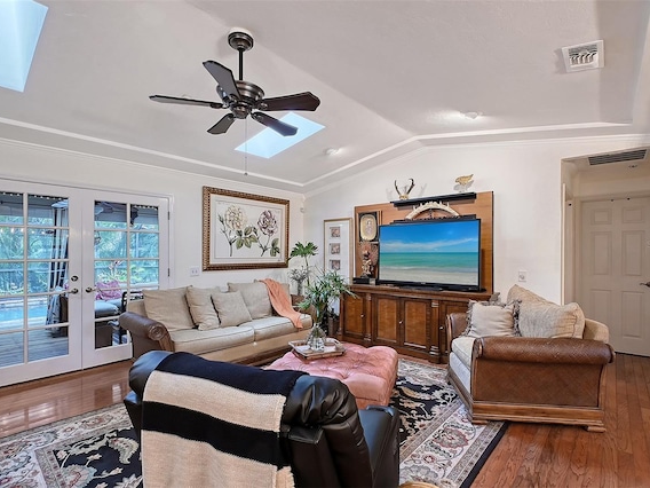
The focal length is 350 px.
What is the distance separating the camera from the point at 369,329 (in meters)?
4.86

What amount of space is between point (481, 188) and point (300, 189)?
2.88 meters

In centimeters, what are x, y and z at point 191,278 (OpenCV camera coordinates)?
(-182, 47, 469)

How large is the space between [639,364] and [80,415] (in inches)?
228

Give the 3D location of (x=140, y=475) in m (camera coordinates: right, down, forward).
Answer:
(-1.08, 1.35, 2.00)

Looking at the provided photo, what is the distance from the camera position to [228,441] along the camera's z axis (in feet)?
3.55

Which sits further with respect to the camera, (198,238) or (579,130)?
(198,238)

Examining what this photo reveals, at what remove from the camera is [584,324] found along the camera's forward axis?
8.78 ft

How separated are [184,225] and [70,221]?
1.28 metres

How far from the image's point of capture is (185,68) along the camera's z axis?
2719mm

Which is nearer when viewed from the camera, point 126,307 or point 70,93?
point 70,93

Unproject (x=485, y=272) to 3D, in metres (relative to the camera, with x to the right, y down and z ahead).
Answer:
(1.95, 0.34, 4.22)

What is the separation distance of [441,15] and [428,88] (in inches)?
35.0

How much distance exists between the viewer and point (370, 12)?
2069 millimetres

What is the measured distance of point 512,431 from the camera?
2583mm

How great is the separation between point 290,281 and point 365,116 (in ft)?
10.6

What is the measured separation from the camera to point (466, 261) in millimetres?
4154

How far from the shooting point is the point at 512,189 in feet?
13.5

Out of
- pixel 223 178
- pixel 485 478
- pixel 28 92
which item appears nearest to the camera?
pixel 485 478

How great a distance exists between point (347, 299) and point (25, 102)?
13.6ft

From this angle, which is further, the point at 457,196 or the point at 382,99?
the point at 457,196

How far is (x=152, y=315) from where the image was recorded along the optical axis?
143 inches

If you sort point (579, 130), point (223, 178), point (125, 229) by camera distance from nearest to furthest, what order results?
point (579, 130) < point (125, 229) < point (223, 178)
